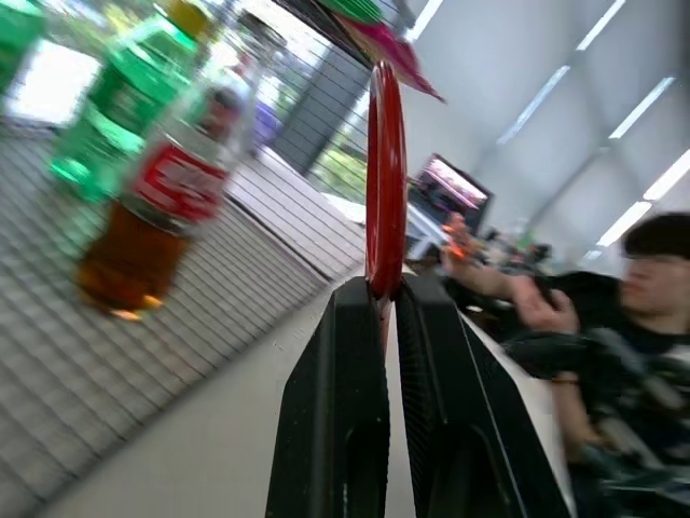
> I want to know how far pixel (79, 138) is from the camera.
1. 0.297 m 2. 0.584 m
1
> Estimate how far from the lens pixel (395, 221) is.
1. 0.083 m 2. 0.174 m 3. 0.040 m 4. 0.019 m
1
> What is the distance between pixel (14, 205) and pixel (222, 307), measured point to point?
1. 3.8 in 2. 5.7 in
2
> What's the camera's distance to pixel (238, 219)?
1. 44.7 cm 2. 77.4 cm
1
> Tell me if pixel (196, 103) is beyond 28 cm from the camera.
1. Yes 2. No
2
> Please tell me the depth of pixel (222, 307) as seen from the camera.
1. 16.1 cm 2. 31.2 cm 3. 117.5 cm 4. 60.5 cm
2
